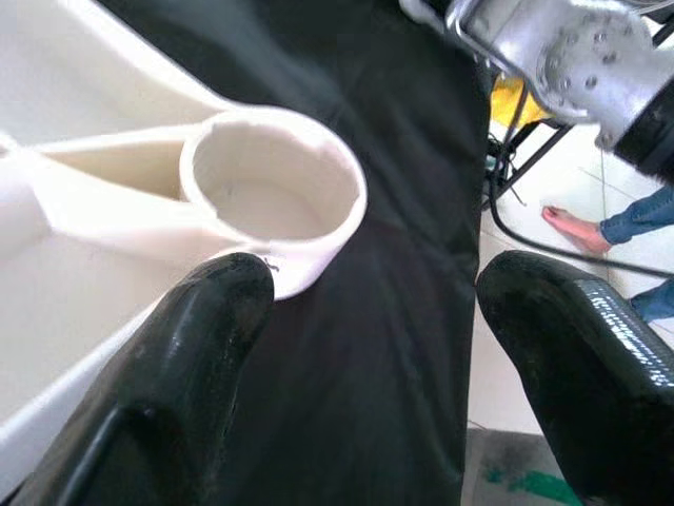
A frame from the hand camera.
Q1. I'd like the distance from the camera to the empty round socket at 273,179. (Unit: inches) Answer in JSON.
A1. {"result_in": 6.6}

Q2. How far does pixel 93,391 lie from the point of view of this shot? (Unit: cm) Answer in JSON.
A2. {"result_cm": 5.7}

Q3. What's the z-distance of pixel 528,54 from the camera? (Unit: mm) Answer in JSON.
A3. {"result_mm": 224}

